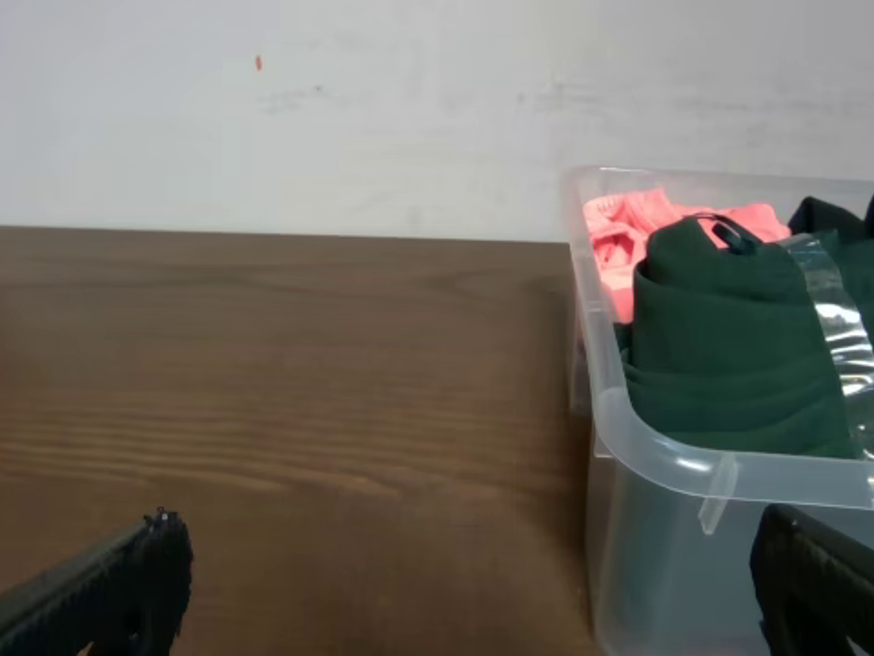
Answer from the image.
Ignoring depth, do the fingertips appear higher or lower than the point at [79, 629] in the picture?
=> In the picture, the fingertips appear higher than the point at [79, 629].
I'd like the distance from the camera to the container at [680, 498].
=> Maybe 6.7 inches.
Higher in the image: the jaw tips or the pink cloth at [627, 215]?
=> The pink cloth at [627, 215] is higher in the image.
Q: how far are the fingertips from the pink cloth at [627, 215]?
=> approx 12.3 inches
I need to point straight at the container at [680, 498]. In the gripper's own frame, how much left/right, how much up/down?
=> You'd move 2.5 inches to the right and 1.8 inches down.
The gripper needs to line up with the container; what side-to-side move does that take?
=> Approximately 2.5 inches to the right.
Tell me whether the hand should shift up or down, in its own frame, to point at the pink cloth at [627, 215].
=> Go down.
